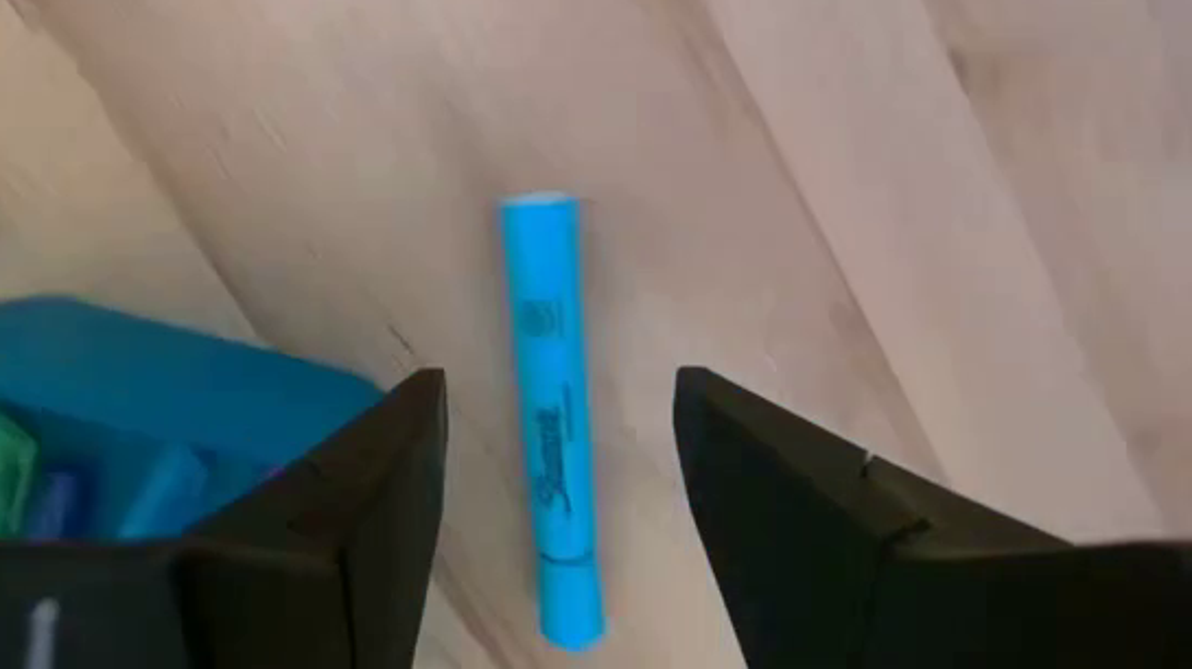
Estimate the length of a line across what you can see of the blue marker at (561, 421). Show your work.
Actual size ≈ 1.6 cm
Opposite edges: (524, 424), (589, 419)
Size in pixels = √((589 - 524)² + (424 - 419)²) = 65 px
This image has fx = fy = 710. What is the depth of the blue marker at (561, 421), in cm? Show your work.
Distance = focal length · actual size / size in pixels = 710 · 1.6 / 65 = 17.5 cm
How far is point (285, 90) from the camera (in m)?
0.175
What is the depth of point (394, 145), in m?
0.177
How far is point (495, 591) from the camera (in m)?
0.201
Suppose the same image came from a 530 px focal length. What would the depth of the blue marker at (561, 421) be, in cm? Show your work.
Distance = focal length · actual size / size in pixels = 530 · 1.6 / 65 = 13.0 cm
